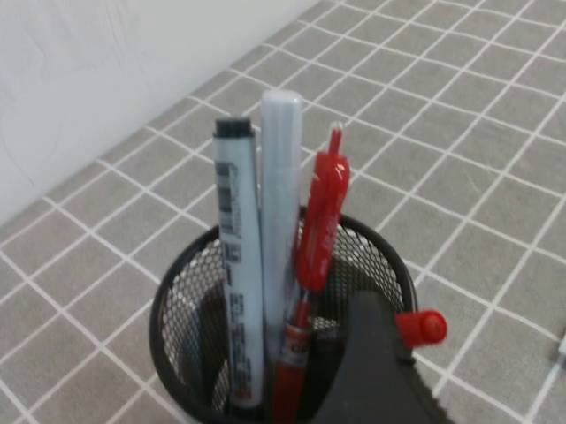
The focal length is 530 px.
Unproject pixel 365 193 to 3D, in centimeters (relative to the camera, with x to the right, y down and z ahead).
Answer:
(6.0, -1.8, 36.5)

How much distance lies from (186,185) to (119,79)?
0.335ft

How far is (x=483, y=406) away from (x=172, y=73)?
34.7cm

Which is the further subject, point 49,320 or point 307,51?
point 307,51

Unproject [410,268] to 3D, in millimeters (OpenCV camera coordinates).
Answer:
(78, 29, 316)

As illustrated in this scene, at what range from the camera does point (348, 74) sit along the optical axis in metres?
0.470

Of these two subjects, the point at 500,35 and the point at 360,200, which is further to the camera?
the point at 500,35

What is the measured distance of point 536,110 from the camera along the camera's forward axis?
39.9 cm

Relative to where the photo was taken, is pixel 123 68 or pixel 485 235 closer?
pixel 485 235

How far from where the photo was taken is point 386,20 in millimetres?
526

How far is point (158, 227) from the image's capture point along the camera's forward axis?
1.222 feet

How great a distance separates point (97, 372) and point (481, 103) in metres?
0.330

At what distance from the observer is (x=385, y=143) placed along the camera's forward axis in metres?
0.398

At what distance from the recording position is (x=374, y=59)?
0.481 m

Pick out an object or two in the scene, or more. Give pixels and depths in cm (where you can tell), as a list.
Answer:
- pale capped marker (280,202)
- black cap (234,128)
- red pen cap (424,327): 14.6 cm

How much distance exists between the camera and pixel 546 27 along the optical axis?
0.474m

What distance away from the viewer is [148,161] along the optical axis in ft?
1.397

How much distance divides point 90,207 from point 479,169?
27.8 centimetres
